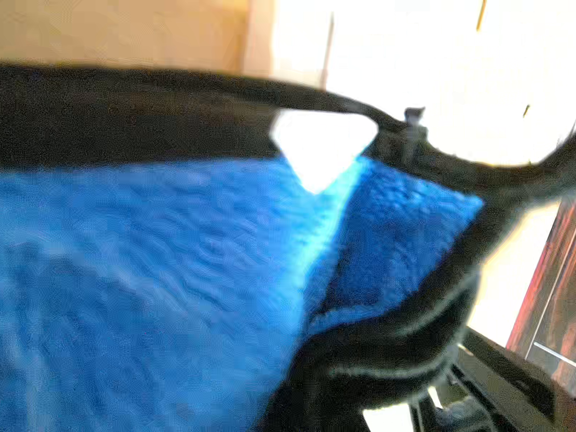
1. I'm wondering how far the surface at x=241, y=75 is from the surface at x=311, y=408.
8.8 cm.
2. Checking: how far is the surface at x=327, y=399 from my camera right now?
6.9 cm.
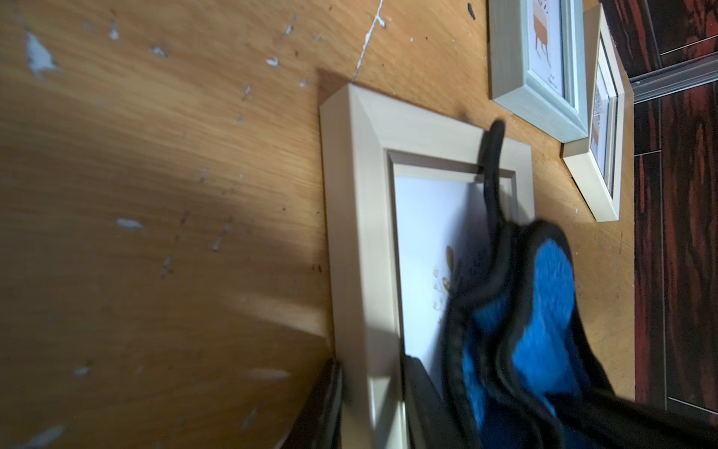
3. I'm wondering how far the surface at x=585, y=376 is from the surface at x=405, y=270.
11.3 cm.
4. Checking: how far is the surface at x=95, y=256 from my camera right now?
6.1 cm.
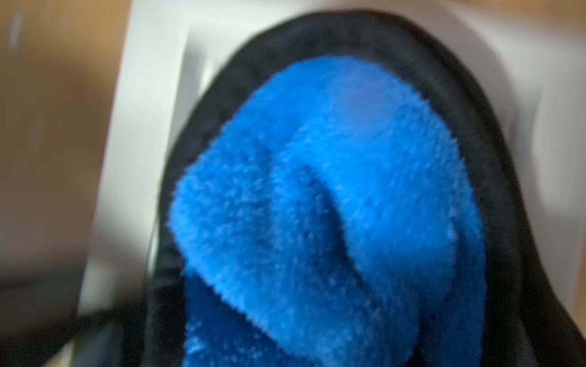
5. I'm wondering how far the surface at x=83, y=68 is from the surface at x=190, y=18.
5.2 cm.
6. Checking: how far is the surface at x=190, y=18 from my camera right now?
11.4 cm.
